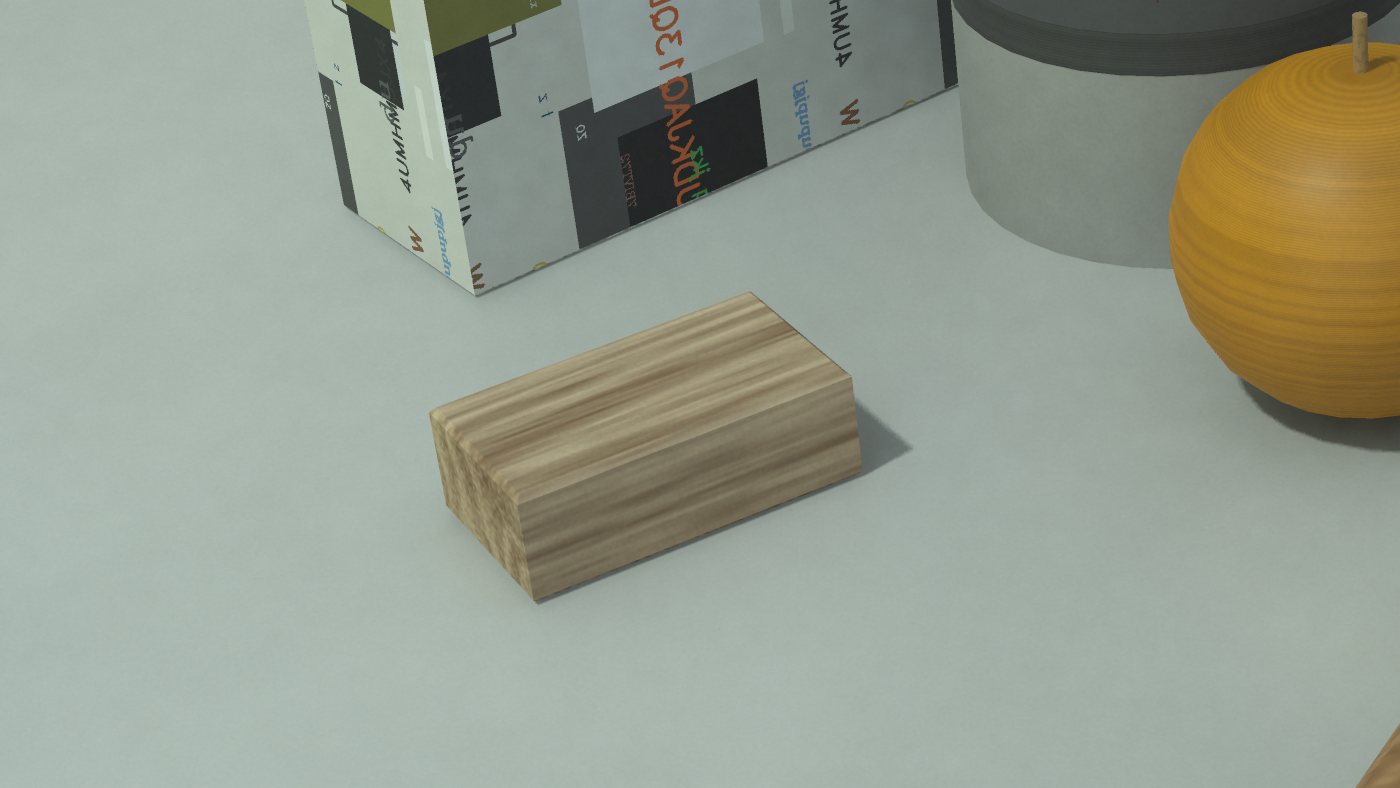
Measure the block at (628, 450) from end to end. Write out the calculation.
True size ≈ 7.1 cm
Endpoints: (456, 515), (844, 371)
Apparent size = √((844 − 456)² + (515 − 371)²) = 414 px
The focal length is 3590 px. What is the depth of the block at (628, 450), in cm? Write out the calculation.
Distance from the camera = focal length × true size / apparent size = 3590 × 7.1 / 414 = 61.6 cm
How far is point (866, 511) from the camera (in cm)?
60.7
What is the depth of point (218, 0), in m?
0.812
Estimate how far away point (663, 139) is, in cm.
69.5
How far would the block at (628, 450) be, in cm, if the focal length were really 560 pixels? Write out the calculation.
Distance from the camera = focal length × true size / apparent size = 560 × 7.1 / 414 = 9.6 cm
